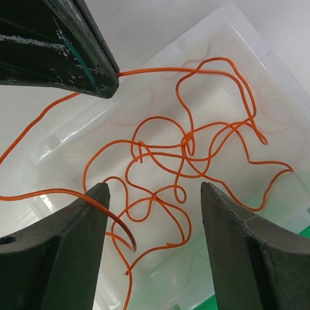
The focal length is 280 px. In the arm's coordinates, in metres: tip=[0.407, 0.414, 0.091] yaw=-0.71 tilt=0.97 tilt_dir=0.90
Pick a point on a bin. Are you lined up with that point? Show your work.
Bin: at (297, 138)
Spot straight below the gripper: (159, 184)
Offset right in the picture ≈ 0.108 m
Offset up in the picture ≈ 0.036 m
Picture right, in the arm's axes = (cos(yaw), sin(yaw)) = (cos(-0.71), sin(-0.71)) = (0.758, -0.652)
Picture up, in the arm's axes = (-sin(yaw), cos(yaw)) = (0.652, 0.758)
Move = offset right * picture right + offset up * picture up = 0.108 * (0.758, -0.652) + 0.036 * (0.652, 0.758) = (0.105, -0.043) m
Goal = tip + move = (0.407, 0.414) + (0.105, -0.043) = (0.512, 0.371) m
Distance to move = sqrt(0.105^2 + (-0.043)^2) = 0.113 m
Lined up (within 0.02 m)? 0.113 >= 0.02, so no
